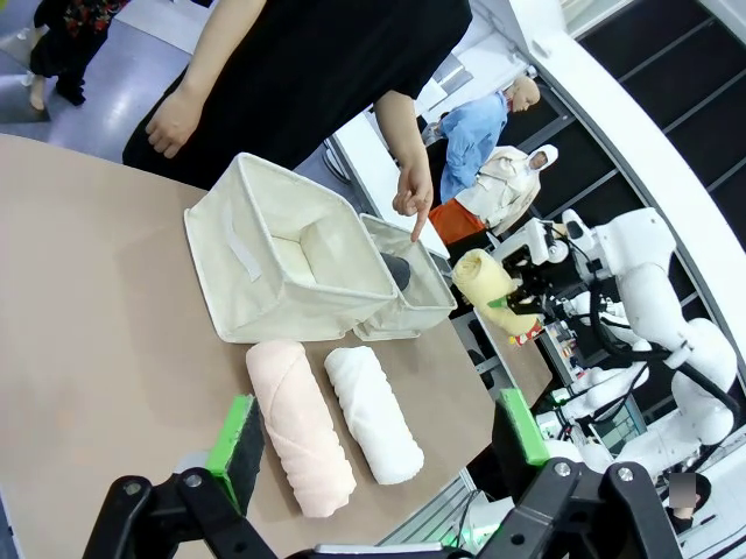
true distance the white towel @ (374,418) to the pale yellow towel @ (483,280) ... 285 mm
